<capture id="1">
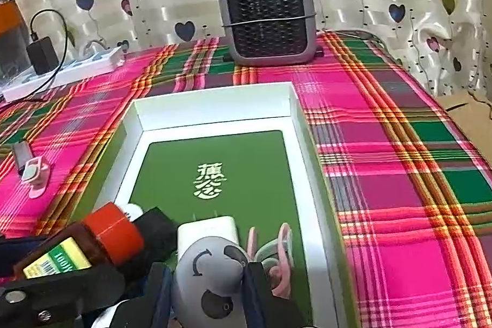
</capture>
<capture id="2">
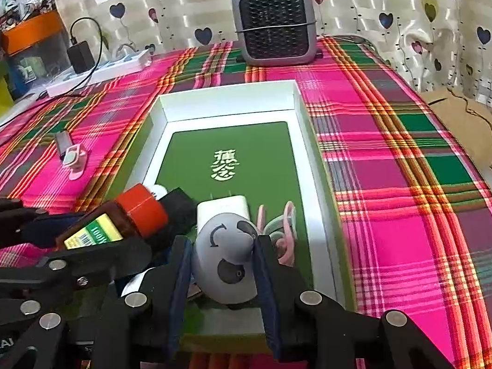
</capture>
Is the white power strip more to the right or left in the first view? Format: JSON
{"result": "left"}
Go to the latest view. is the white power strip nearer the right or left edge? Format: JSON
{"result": "left"}
